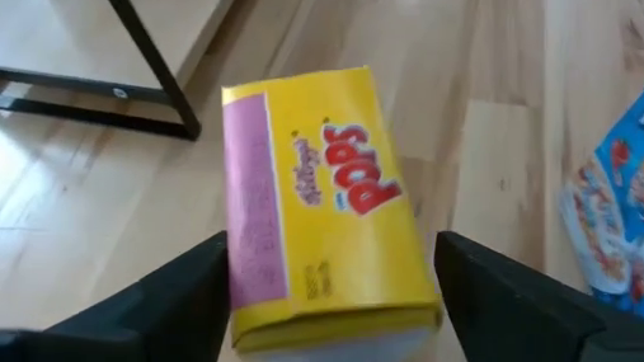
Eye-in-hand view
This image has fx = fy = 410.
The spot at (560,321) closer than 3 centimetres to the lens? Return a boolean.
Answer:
false
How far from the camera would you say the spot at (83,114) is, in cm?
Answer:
28 centimetres
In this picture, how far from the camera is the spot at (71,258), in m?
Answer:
0.22 metres
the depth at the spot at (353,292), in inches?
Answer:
3 inches
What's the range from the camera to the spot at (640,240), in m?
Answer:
0.15 metres
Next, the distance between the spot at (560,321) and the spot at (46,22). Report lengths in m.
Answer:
0.33 metres
